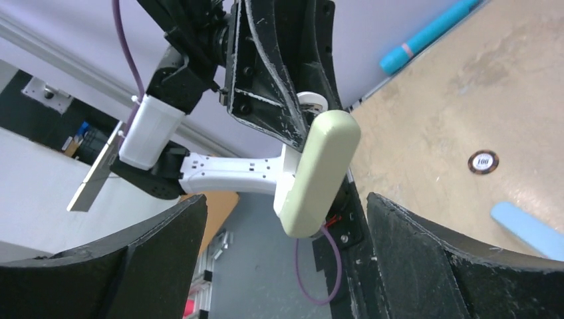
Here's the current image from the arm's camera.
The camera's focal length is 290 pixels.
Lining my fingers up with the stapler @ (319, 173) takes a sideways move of 2.1 centimetres right.
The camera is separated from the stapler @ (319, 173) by 17.5 centimetres.
